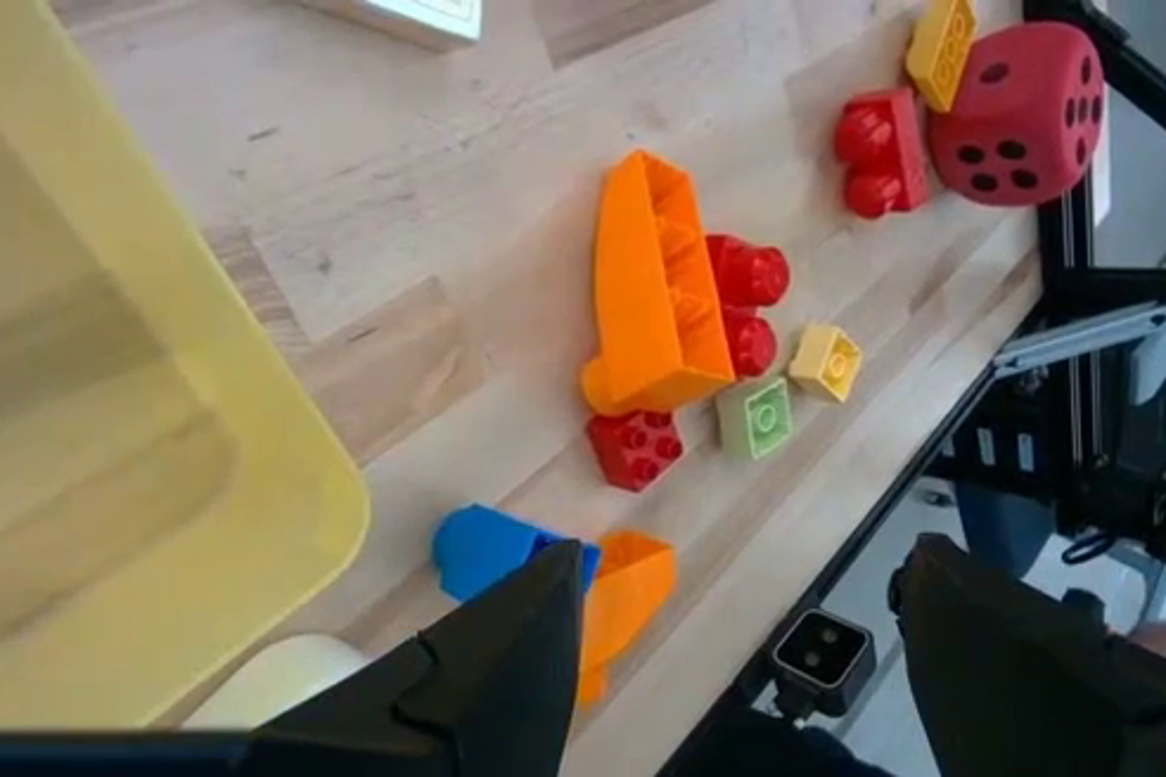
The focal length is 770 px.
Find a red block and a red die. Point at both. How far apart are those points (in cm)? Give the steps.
Red block: pixel (633, 439), depth ≈ 31.6 cm
Red die: pixel (1013, 140), depth ≈ 45.2 cm
Difference in the image plane ≈ 28.0 cm
Depth difference = 45.2 − 31.6 = 13.6 cm
Distance = √(difference in the image plane² + depth difference²) = √(28.0² + 13.6²) = 31.1 cm
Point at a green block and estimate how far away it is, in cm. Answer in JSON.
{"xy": [754, 403], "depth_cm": 37.4}
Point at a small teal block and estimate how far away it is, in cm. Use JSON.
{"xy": [487, 543], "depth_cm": 25.4}
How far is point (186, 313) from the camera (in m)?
0.192
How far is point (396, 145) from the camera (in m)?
0.247
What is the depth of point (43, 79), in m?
0.155
